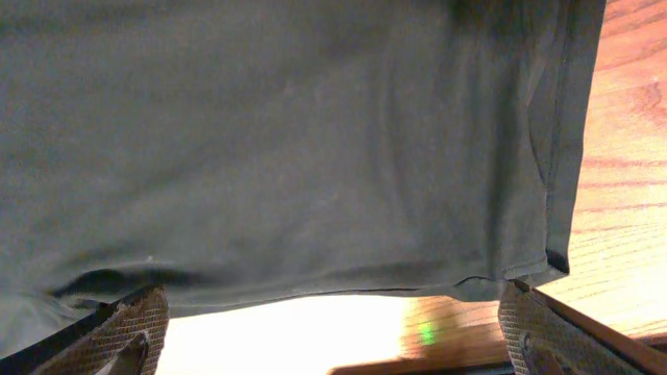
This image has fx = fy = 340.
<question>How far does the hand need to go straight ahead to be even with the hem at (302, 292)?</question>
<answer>0.14 m along the approach axis.</answer>
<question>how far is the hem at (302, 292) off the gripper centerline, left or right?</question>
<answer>Estimate: 0.02 m to the left.</answer>
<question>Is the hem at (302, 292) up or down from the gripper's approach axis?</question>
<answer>You'd move down.</answer>
